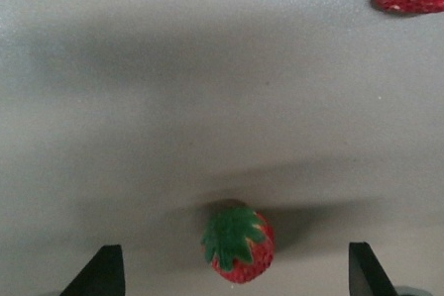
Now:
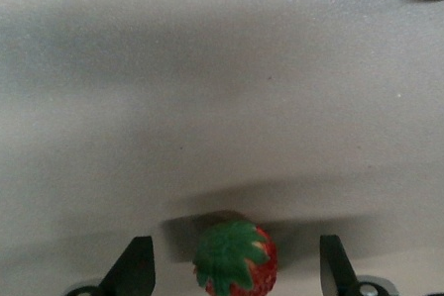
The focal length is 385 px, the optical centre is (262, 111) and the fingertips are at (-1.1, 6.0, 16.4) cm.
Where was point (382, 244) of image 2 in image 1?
[369, 228]
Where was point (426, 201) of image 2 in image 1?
[406, 190]
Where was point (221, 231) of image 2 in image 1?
[225, 214]
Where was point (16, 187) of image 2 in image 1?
[47, 177]
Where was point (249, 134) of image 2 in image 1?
[250, 130]
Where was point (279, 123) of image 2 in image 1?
[276, 121]
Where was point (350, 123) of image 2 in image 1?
[337, 121]
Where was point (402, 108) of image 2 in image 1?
[383, 109]
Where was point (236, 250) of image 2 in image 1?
[239, 231]
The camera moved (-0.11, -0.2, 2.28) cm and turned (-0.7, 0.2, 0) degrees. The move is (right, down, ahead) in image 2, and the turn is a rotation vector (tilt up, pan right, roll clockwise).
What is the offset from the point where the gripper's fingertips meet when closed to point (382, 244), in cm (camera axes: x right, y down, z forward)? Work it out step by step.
Match in image 1: (369, 228)
Lens distortion: small
Corrected for the turn = (369, 228) rotated by (0.7, -0.2, 0) degrees = (367, 223)
Disparity in y = 223 - 244 = -21 px
Pixels from centre = 223 - 111 = 112 px
Depth = (focal length × move down - pixels from centre × move ahead) / disparity = (385 × (-0.2) - 112 × 2.28) / (-21) = (-77 - 255.36) / (-21) = -332.36 / (-21) = 15.8 cm
Right of the camera = (x - centre x) × depth / focal length = (382 - 262) × 15.8 / 385 = 4.9 cm
Down from the camera = (y - centre y) × depth / focal length = (244 - 111) × 15.8 / 385 = 5.5 cm
Offset = (right, down, depth) - fingertips = (4.9, 5.5, 15.8) - (-1.1, 6.0, 16.4) = (6.0, -0.5, -0.6) cm
If I closed now, would that point be between the fingertips? no
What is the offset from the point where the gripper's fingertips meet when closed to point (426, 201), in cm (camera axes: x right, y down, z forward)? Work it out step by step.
Match in image 1: (406, 190)
Lens distortion: small
Corrected for the turn = (406, 190) rotated by (0.7, -0.2, 0) degrees = (404, 185)
Disparity in x = 404 - 426 = -22 px
Pixels from centre = 404 - 262 = 142 px
Depth = (focal length × move right - pixels from centre × move ahead) / disparity = (385 × (-0.11) - 142 × 2.28) / (-22) = (-42.35 - 323.76) / (-22) = -366.11 / (-22) = 16.6 cm
Right of the camera = (x - centre x) × depth / focal length = (426 - 262) × 16.6 / 385 = 7.1 cm
Down from the camera = (y - centre y) × depth / focal length = (201 - 111) × 16.6 / 385 = 3.9 cm
Offset = (right, down, depth) - fingertips = (7.1, 3.9, 16.6) - (-1.1, 6.0, 16.4) = (8.2, -2.1, 0.2) cm
If I closed now, would that point be between the fingertips? no
